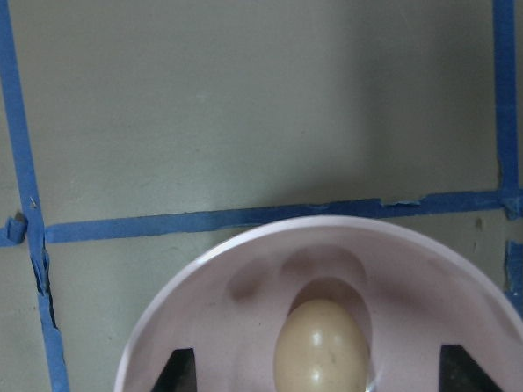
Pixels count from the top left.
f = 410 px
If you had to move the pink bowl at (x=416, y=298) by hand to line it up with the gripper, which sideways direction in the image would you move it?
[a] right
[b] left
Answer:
b
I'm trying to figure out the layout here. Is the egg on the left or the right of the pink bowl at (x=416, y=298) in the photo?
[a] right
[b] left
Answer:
b
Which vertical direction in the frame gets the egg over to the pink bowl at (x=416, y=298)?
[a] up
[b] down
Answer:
a
